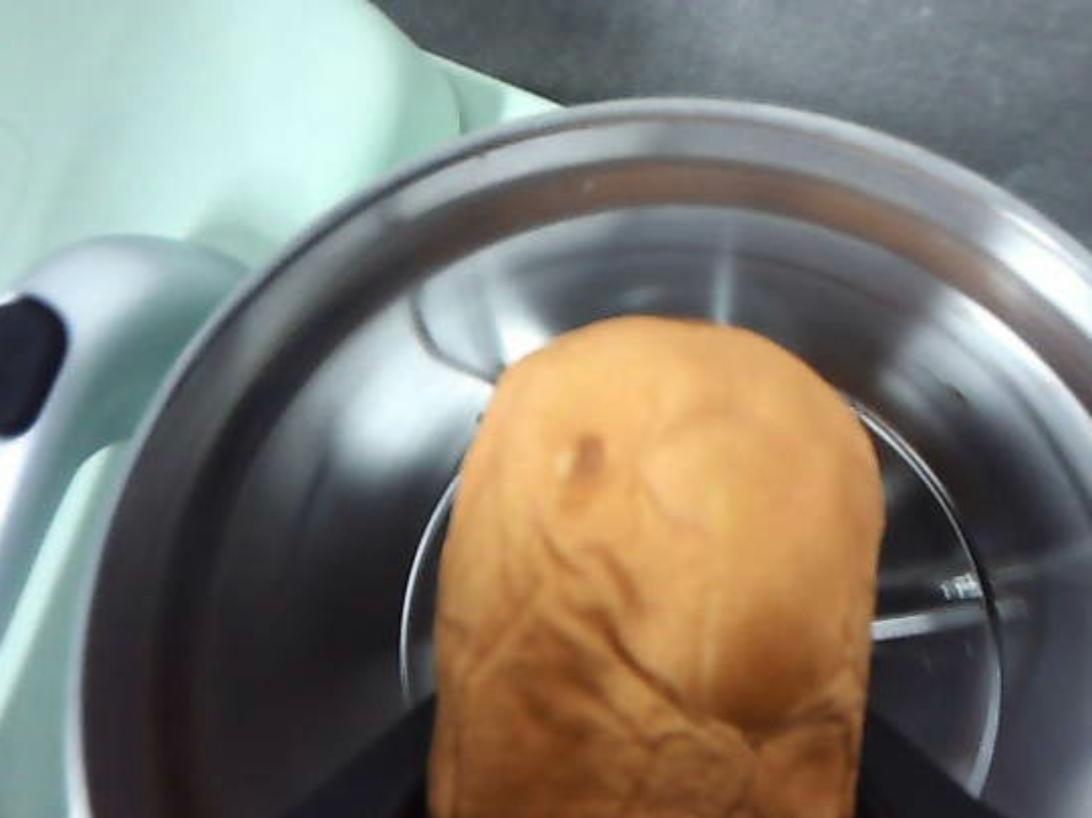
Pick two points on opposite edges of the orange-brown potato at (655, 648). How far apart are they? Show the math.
True size ≈ 4.2 cm
Edge pixels: (436, 634), (868, 662)
Apparent size = sqrt((868 - 436)^2 + (662 - 634)^2) = 433 px
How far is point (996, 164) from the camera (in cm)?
24.6
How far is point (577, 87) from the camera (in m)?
0.283
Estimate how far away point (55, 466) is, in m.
0.151
